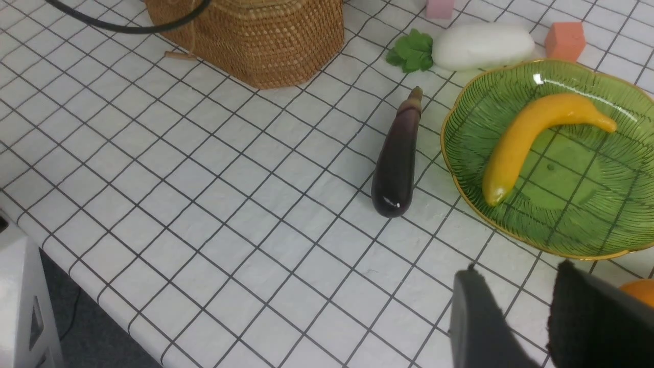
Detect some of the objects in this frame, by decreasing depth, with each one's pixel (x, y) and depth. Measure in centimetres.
1. orange block: [564, 41], 57.1 cm
2. white radish: [469, 46], 56.9 cm
3. woven basket: [263, 44], 52.8 cm
4. green bowl: [586, 192], 50.5 cm
5. purple eggplant: [392, 189], 47.8 cm
6. yellow banana: [508, 158], 46.8 cm

